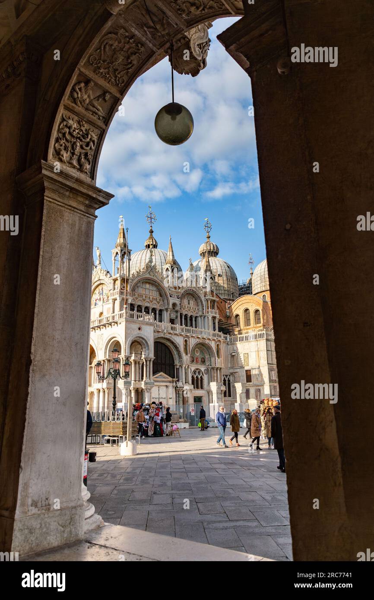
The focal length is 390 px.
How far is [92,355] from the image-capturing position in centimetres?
3528

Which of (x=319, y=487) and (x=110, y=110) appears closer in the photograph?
(x=319, y=487)

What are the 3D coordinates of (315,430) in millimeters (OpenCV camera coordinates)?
(623, 632, 1884)

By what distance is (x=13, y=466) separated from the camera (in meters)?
3.37

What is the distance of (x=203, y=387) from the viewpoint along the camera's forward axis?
36.8 meters

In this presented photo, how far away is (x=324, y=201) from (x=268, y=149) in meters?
0.53

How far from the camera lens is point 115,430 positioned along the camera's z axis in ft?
50.9

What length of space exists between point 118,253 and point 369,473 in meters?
33.7

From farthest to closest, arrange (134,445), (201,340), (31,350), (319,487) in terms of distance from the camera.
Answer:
(201,340) > (134,445) > (31,350) > (319,487)

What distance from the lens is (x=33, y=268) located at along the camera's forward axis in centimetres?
387

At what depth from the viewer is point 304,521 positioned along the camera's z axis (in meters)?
1.83

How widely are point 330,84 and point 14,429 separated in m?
3.59

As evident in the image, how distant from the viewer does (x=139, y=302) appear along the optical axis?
34.2 m

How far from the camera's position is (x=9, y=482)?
3.34 meters

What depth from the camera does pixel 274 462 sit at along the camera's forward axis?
31.4ft

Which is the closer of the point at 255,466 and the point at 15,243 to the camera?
the point at 15,243

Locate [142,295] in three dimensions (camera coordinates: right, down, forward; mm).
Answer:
(-3987, -366, 34750)

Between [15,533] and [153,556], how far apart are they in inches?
45.2

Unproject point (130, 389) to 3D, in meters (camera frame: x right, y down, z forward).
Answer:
(-4.21, 6.61, 28.86)

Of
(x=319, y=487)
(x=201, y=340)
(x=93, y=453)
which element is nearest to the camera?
(x=319, y=487)

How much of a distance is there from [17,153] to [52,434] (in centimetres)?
304

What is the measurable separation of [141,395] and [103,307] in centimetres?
857

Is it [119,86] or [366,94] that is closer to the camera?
[366,94]
